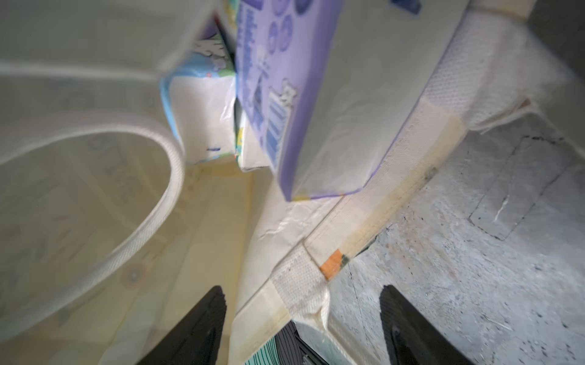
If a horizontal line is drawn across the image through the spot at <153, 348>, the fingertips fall above it.
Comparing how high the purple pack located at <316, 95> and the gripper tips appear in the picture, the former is higher.
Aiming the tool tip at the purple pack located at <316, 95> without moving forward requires 0 inches right and 3 inches up.
